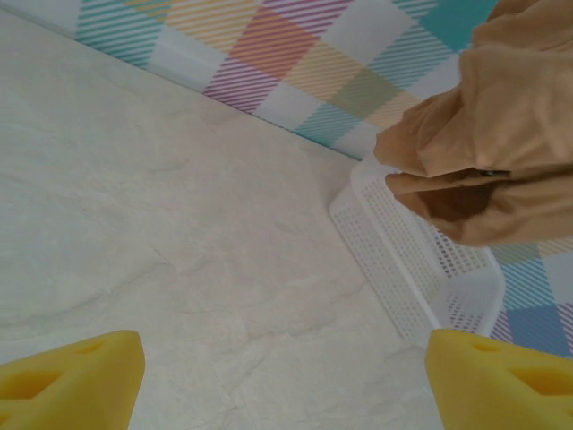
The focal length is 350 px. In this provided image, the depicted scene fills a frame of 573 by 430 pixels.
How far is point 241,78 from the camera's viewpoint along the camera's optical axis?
514 millimetres

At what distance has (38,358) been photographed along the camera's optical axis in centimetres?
7.4

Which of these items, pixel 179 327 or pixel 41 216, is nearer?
pixel 41 216

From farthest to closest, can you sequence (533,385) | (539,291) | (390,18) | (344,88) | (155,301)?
(539,291)
(344,88)
(390,18)
(155,301)
(533,385)

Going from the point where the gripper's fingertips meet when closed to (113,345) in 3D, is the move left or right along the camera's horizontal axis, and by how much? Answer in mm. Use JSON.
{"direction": "left", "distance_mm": 39}

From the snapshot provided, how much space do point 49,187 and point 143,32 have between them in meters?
0.225

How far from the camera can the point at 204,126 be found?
1.675ft

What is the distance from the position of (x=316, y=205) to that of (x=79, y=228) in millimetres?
353

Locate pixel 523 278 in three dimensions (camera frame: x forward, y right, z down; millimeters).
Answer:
(682, 475, 121)

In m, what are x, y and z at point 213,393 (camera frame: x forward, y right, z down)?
(0.393, -0.076, 0.200)

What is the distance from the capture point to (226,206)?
48.8cm

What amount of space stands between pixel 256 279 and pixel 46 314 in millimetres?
239

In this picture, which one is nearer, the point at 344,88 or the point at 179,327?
the point at 179,327

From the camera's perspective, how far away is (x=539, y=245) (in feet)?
2.203

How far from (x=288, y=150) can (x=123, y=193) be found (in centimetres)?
28.5

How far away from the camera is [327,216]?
23.49 inches

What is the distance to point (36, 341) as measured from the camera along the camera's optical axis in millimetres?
318

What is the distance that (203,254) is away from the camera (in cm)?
44.3

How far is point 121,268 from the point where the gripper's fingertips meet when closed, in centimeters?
33.9

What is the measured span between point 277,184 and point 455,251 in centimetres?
42.5

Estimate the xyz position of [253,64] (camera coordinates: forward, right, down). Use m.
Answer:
(0.491, -0.039, -0.213)

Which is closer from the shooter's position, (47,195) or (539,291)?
(47,195)

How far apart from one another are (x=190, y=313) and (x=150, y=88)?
30.6cm

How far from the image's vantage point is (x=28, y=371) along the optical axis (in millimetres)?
70

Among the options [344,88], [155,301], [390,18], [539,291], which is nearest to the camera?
[155,301]

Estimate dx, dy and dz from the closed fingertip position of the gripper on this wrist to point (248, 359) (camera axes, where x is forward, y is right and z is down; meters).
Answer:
(0.338, -0.041, 0.141)

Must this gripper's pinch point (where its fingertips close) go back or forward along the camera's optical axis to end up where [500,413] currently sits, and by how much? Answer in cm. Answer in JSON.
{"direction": "back", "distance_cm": 2.9}
